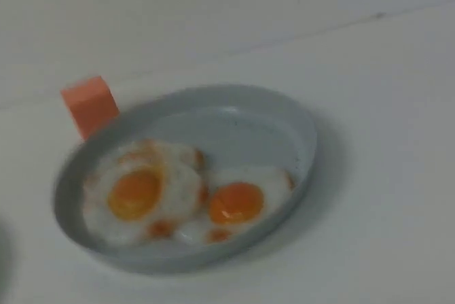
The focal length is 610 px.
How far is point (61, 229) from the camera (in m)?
0.407
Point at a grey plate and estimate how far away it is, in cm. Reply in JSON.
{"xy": [250, 128], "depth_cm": 46.6}
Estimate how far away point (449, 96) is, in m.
0.442
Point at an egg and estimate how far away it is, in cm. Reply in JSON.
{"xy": [250, 190], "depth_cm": 39.6}
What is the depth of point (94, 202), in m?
0.434
